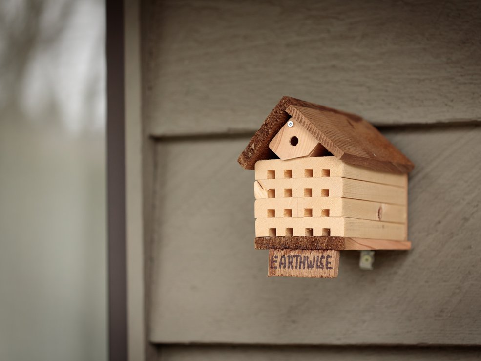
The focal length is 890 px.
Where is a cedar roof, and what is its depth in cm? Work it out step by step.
Location: (330, 134)
Opposite edges: (261, 125), (413, 164)
Span in the image = √((413 − 261)² + (164 − 125)²) = 157 px
Real span ≈ 17.2 cm
Depth = focal length × real span / span in the image = 890 × 17.2 / 157 = 97.5 cm
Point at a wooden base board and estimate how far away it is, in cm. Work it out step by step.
Location: (329, 243)
Opposite edges: (254, 242), (410, 245)
Span in the image = √((410 − 254)² + (245 − 242)²) = 156 px
Real span ≈ 16.7 cm
Depth = focal length × real span / span in the image = 890 × 16.7 / 156 = 95.3 cm
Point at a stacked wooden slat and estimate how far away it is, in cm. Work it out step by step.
Location: (329, 199)
Opposite edges: (254, 193), (406, 207)
Span in the image = √((406 − 254)² + (207 − 193)²) = 153 px
Real span ≈ 16.6 cm
Depth = focal length × real span / span in the image = 890 × 16.6 / 153 = 96.6 cm
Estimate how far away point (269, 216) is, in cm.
98.1
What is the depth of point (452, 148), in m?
1.078
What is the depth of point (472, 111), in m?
1.066
